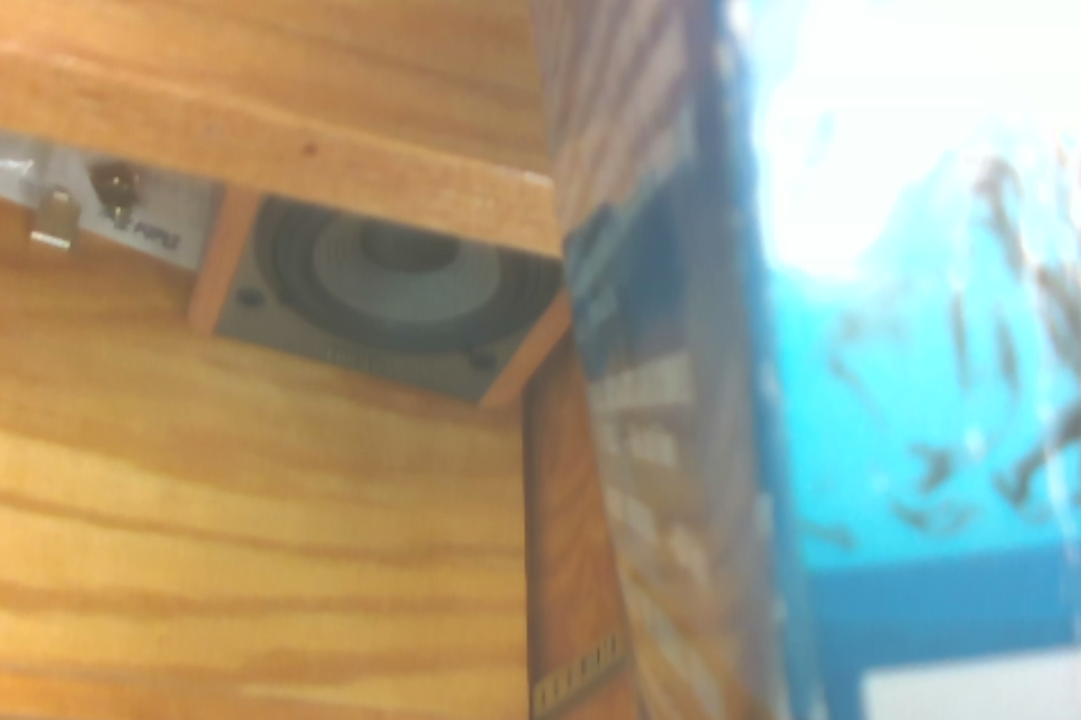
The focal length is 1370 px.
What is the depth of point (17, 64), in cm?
20.8
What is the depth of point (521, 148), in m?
0.228
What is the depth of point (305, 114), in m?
0.220
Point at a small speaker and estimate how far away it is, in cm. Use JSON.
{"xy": [396, 303], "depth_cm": 54.8}
